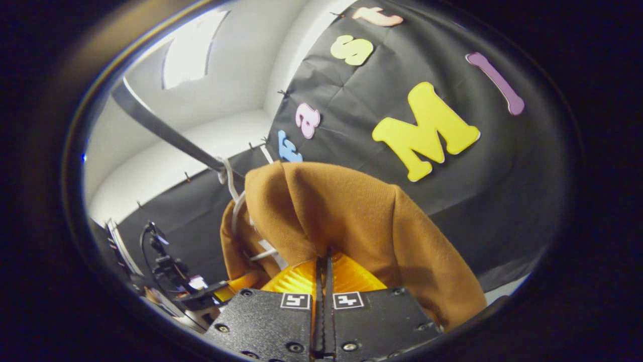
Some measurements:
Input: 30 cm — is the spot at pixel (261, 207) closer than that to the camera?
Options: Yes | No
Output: Yes
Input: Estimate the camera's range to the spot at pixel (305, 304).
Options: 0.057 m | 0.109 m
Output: 0.057 m
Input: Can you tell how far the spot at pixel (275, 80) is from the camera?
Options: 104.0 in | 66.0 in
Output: 66.0 in
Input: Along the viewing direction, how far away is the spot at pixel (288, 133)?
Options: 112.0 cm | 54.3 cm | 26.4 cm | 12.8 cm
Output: 112.0 cm
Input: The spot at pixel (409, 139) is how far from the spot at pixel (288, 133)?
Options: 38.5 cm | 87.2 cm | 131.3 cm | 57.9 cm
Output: 87.2 cm
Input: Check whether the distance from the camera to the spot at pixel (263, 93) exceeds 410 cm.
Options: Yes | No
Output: No
